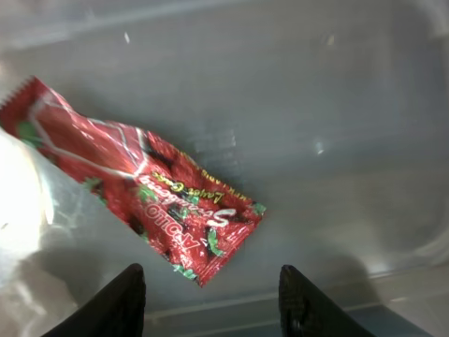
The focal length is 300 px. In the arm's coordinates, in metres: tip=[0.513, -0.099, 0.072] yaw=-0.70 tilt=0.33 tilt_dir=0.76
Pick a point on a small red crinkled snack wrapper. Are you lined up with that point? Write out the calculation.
Small red crinkled snack wrapper: pixel (192, 216)
Going straight down, the gripper lands at: (207, 226)
Gap right in the picture ~ -0.007 m
Gap up in the picture ~ 0.005 m
Picture right, in the arm's axes = (cos(yaw), sin(yaw)) = (cos(-0.70), sin(-0.70)) = (0.765, -0.644)
Picture up, in the arm's axes = (-sin(yaw), cos(yaw)) = (0.644, 0.765)
Move = gap right * picture right + gap up * picture up = -0.007 * (0.765, -0.644) + 0.005 * (0.644, 0.765) = (-0.002, 0.008) m
New position = tip + move = (0.513, -0.099) + (-0.002, 0.008) = (0.511, -0.091) m
Distance to move = sqrt((-0.002)**2 + 0.008**2) = 0.008 m
Lined up (within 0.02 m)? 0.008 < 0.02, so yes
